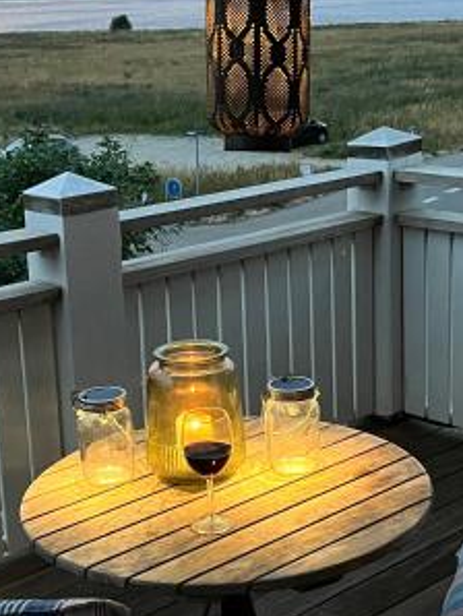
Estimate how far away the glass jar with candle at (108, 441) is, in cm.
267.0
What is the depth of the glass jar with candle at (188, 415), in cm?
259.0
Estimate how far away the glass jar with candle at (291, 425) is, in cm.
271.3
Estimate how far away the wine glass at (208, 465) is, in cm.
245.5
